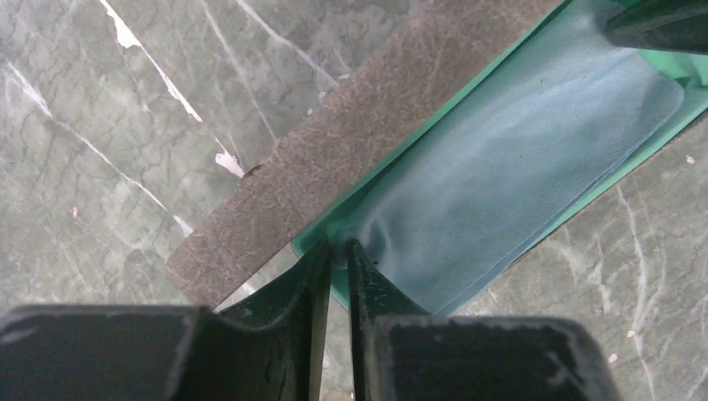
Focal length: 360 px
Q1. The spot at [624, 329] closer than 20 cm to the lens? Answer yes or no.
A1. yes

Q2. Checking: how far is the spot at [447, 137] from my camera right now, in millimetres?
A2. It's roughly 141 mm from the lens.

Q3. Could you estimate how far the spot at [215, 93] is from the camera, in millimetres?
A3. Looks like 161 mm.

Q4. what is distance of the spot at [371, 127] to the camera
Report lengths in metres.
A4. It's roughly 0.071 m from the lens.

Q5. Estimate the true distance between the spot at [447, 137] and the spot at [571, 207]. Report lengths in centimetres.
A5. roughly 5.2 cm

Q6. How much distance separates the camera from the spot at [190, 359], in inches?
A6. It's roughly 1.3 in from the lens.

